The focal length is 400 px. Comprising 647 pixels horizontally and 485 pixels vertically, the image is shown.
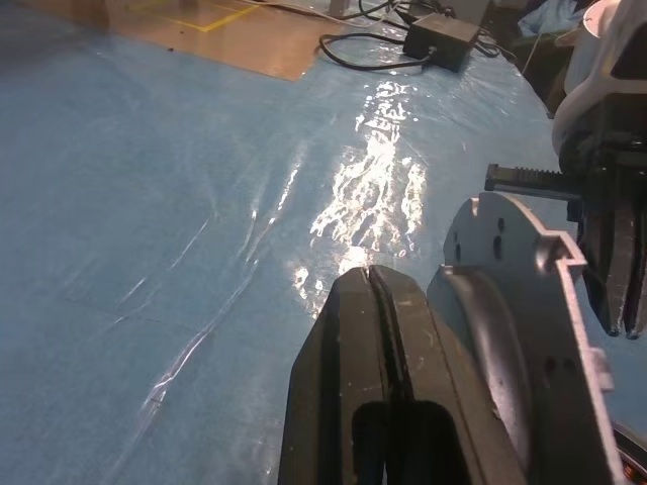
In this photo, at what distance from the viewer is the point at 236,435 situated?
146 mm

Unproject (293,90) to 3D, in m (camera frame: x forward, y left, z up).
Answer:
(0.391, 0.028, 0.156)

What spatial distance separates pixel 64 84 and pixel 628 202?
0.390 metres

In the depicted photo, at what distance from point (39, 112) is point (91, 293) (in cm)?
18.8

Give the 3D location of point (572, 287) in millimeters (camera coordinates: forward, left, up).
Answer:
(79, -51, -8)

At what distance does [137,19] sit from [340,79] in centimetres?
26.1

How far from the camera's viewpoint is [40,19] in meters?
0.415

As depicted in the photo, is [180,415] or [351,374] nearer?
[351,374]

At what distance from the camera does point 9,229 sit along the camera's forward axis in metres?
0.197

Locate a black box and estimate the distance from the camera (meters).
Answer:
[440,34], 0.542 meters

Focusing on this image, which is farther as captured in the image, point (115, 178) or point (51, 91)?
point (51, 91)

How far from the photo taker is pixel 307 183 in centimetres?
27.2

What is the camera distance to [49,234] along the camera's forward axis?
0.654 feet

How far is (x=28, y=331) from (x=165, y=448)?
0.076 metres

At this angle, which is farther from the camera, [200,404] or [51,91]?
[51,91]

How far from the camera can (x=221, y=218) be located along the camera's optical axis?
9.10 inches

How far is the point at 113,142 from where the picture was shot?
0.271m

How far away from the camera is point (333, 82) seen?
0.428 metres
